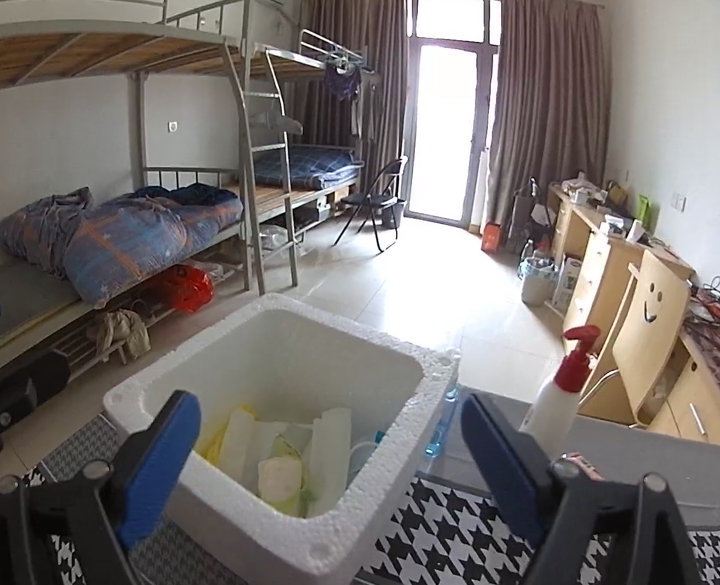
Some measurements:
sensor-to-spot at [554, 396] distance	9.6 in
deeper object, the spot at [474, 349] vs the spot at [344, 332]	the spot at [474, 349]
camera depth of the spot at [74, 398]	44.4 in
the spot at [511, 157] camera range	119.7 in
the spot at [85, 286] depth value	38.2 in
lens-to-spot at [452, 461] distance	13.5 in
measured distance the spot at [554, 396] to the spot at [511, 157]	133.0 in
